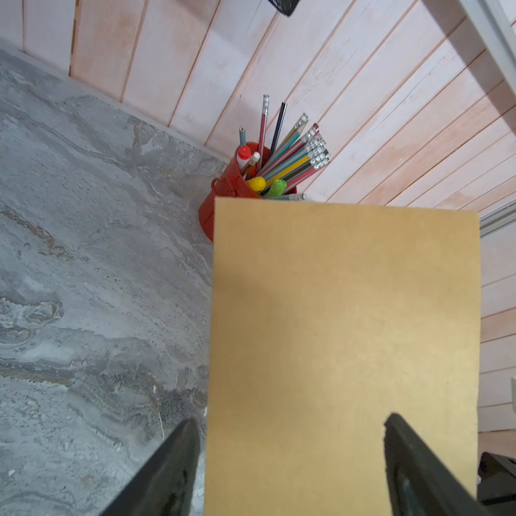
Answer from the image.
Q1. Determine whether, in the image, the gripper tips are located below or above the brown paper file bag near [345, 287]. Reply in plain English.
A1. In the image, the gripper tips are below the brown paper file bag near [345, 287].

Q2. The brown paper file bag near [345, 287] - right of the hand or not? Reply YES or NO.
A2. YES

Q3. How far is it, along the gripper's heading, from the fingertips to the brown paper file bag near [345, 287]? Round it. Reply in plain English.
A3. The fingertips would draw level with the brown paper file bag near [345, 287] after a forward move of 9 cm.

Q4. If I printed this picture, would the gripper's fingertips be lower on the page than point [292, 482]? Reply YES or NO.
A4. NO.

